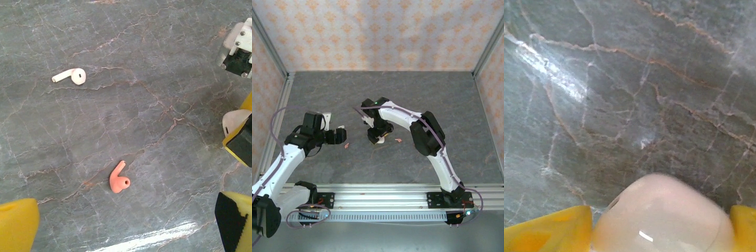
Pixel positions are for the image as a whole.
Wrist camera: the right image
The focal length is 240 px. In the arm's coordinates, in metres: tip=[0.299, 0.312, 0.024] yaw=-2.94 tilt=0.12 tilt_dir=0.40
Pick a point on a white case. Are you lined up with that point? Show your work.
White case: pixel (663, 217)
Where the gripper would land: (660, 216)
Error right in the picture: about 0.003 m
Error up in the picture: about 0.013 m
Picture right, in the arm's axes = (cos(yaw), sin(yaw)) = (cos(-2.94), sin(-2.94)) = (-0.980, -0.200)
Picture up, in the arm's axes = (-sin(yaw), cos(yaw)) = (0.200, -0.980)
Move = error right * picture right + error up * picture up = 0.003 * (-0.980, -0.200) + 0.013 * (0.200, -0.980) = (0.000, -0.013) m
Goal = tip + move = (0.299, 0.312) + (0.000, -0.013) = (0.299, 0.299) m
Length of the move = sqrt(0.000^2 + (-0.013)^2) = 0.013 m
Lined up (within 0.02 m)? 0.013 < 0.02, so yes
